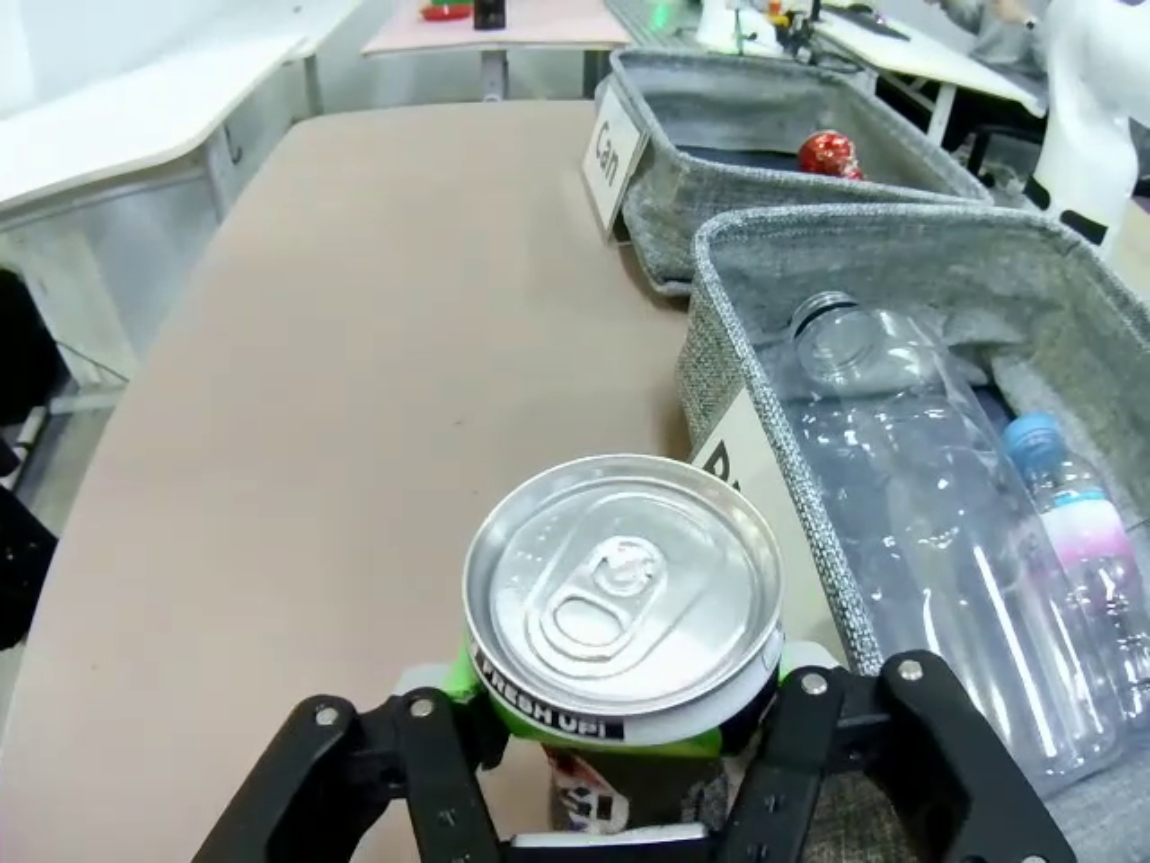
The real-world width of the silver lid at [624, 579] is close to 0.056 m.
